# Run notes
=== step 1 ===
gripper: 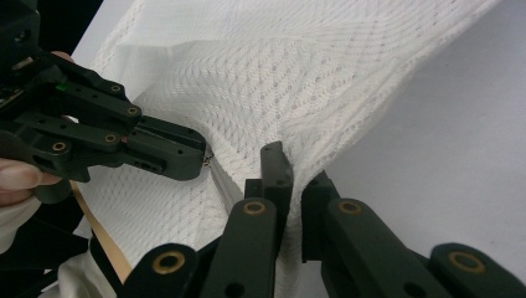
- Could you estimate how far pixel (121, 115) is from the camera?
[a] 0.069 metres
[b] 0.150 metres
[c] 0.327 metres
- b
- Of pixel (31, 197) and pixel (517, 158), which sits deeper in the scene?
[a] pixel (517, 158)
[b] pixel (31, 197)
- b
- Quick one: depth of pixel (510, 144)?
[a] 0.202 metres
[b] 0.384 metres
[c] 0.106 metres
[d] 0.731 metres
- c
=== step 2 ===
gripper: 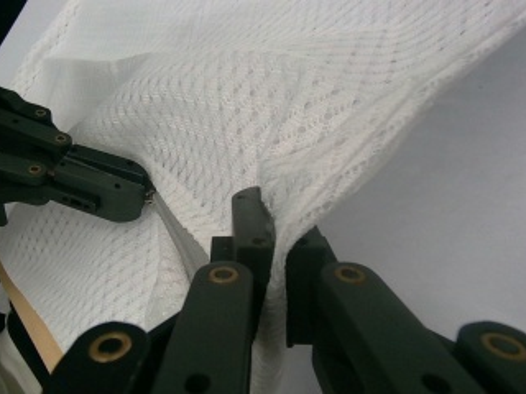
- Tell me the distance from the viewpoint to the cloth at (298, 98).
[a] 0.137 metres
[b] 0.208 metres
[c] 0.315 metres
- a
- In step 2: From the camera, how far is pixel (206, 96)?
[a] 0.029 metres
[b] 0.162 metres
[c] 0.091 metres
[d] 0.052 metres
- b
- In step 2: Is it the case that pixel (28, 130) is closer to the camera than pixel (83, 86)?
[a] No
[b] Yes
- b
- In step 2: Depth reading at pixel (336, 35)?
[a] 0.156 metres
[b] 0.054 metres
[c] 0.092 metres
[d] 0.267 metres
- a
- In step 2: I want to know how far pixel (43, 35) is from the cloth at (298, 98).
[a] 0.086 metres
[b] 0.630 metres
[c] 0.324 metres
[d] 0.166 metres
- c
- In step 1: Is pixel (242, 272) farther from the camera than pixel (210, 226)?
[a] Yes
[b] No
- b
